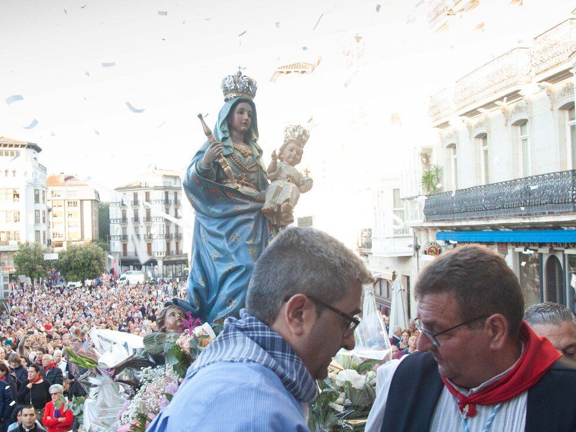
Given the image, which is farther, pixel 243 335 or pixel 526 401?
pixel 526 401

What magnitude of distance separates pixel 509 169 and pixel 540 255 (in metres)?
2.48

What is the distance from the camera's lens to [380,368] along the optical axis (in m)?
2.35

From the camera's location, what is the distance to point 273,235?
4833mm

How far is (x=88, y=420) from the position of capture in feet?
12.6

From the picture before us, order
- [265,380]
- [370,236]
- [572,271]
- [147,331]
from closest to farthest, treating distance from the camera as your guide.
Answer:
[265,380] < [147,331] < [572,271] < [370,236]

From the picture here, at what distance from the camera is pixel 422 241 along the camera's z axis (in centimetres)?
2198

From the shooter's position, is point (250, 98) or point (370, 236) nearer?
point (250, 98)

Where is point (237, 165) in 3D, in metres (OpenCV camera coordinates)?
(-0.36, -0.35, 4.62)

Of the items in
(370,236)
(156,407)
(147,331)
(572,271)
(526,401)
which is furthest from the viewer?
(370,236)

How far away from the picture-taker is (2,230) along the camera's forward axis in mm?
56128

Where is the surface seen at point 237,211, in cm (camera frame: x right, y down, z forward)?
(-37, -3, 465)

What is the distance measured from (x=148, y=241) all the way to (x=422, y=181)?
60572 millimetres

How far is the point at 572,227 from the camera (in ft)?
48.3

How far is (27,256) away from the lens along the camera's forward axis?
50148 mm

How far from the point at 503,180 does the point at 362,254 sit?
9.22 m

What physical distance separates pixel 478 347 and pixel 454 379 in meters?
0.12

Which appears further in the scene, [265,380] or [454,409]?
[454,409]

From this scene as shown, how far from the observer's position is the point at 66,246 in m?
63.1

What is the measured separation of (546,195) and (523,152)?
2808 millimetres

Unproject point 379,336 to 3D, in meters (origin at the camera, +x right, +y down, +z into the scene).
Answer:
(0.63, 0.84, 4.65)

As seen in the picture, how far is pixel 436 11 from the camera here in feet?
69.9

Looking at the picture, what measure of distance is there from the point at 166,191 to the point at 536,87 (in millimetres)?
62086
